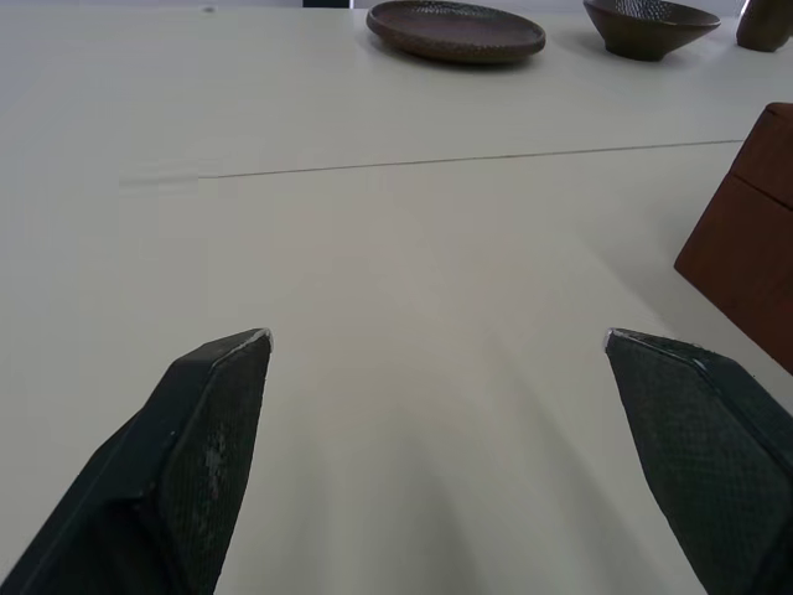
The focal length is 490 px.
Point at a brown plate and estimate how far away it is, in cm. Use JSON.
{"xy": [486, 31], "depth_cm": 51.0}
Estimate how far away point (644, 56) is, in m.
0.518
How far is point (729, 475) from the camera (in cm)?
6.4
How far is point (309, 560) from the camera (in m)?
0.120
